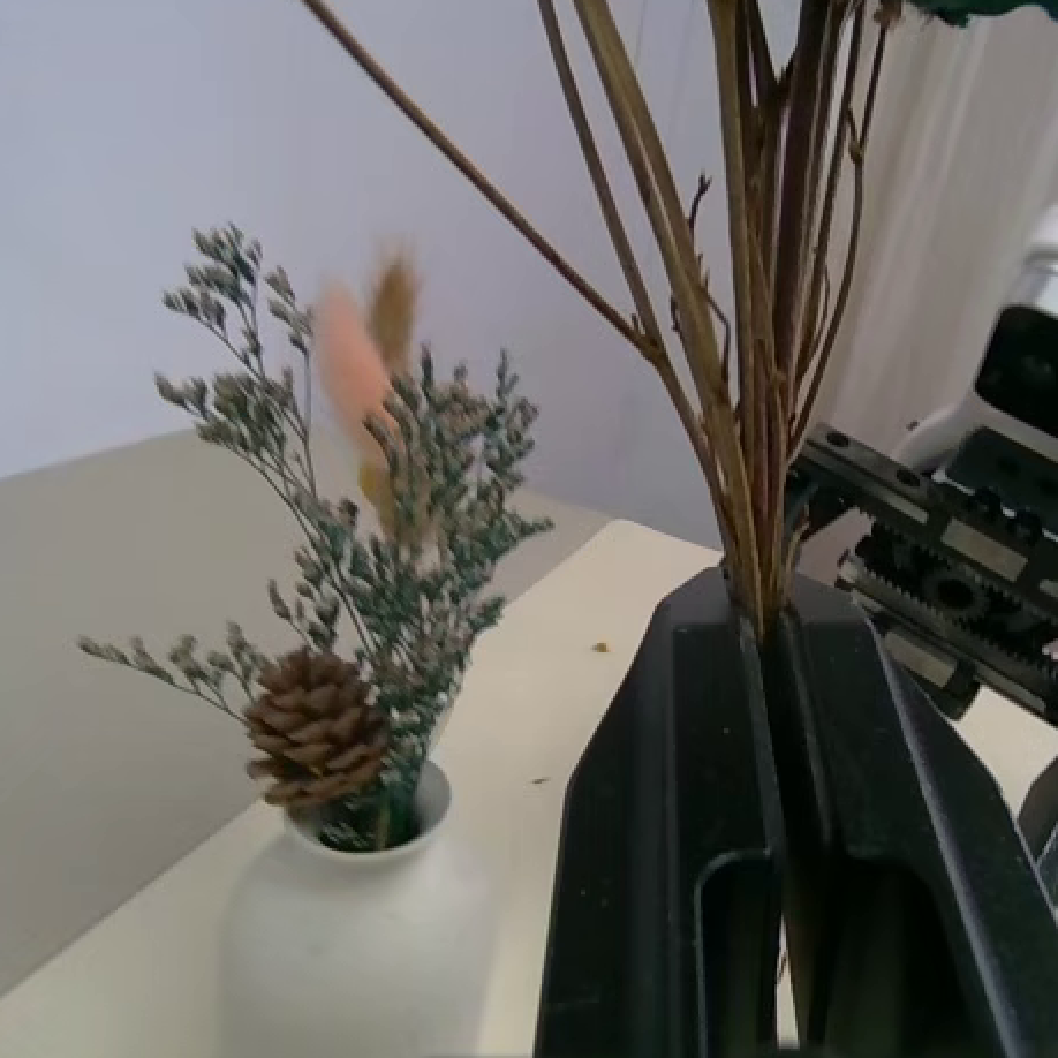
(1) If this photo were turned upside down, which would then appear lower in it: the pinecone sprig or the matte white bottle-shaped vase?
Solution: The pinecone sprig.
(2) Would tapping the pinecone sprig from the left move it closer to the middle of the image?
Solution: Yes.
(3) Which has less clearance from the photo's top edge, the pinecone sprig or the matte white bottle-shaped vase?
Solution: The pinecone sprig.
